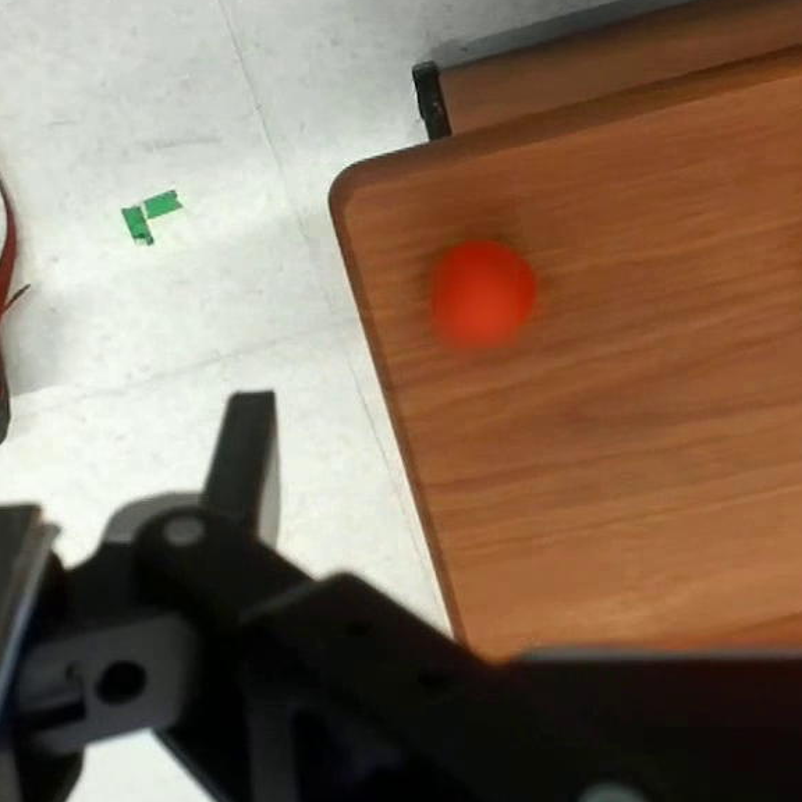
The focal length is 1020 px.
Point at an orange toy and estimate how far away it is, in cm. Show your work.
Location: (482, 293)
Edges: (426, 293), (538, 293)
Apparent size = 538 - 426 = 112 px
Real size ~ 4.5 cm
Depth = focal length * real size / apparent size = 1020 * 4.5 / 112 = 41.0 cm
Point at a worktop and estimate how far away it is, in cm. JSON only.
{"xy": [656, 397], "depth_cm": 45.0}
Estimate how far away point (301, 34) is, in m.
1.097
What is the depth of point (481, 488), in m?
0.466
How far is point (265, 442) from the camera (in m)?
0.137
